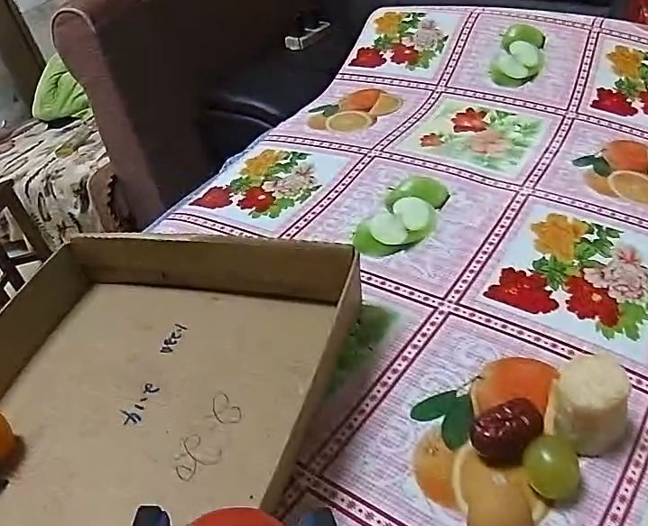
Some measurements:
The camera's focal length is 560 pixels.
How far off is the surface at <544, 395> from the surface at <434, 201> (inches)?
roughly 6.5 inches
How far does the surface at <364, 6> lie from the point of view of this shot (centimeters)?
I'd estimate 154.1 centimeters.
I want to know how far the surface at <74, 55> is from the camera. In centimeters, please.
About 123.3 centimeters from the camera.
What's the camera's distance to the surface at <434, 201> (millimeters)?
Estimated at 367 millimeters.
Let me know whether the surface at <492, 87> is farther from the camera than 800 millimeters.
Nope
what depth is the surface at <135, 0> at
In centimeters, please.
That's 120.2 centimeters.
